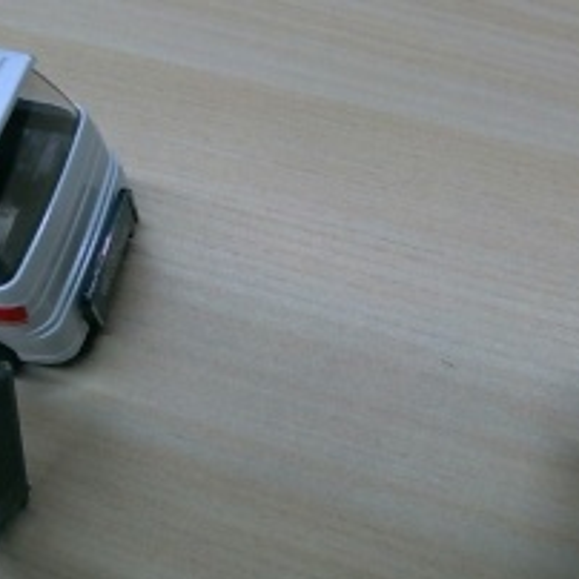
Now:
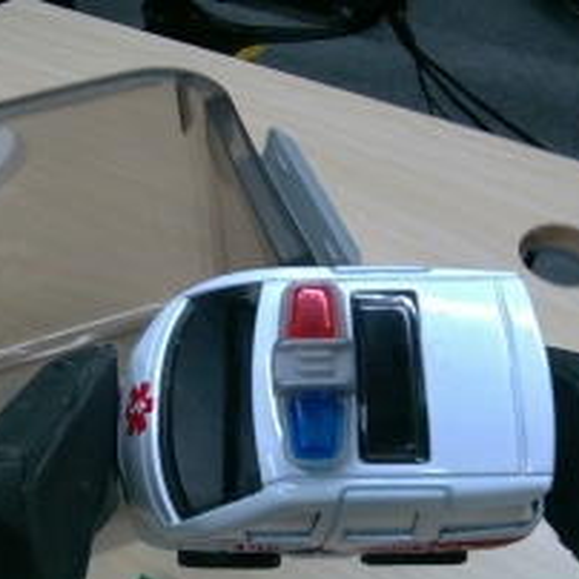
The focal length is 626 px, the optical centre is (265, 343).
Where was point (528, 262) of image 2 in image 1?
out of view
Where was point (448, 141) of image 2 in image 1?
out of view
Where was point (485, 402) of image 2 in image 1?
moved
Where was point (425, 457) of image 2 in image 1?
moved
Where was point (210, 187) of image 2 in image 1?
out of view
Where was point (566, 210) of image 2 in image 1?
out of view
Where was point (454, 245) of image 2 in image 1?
out of view
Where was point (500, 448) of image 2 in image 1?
moved
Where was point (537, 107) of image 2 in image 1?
out of view
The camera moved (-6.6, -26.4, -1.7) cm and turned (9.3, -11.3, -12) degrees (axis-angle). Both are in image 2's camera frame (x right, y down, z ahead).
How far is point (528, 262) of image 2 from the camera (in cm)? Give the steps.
In image 1: out of view, so can't triangulate
Depth by eye ~ 36.2 cm
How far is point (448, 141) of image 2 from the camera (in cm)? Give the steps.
In image 1: out of view, so can't triangulate
Depth by eye ~ 41.7 cm
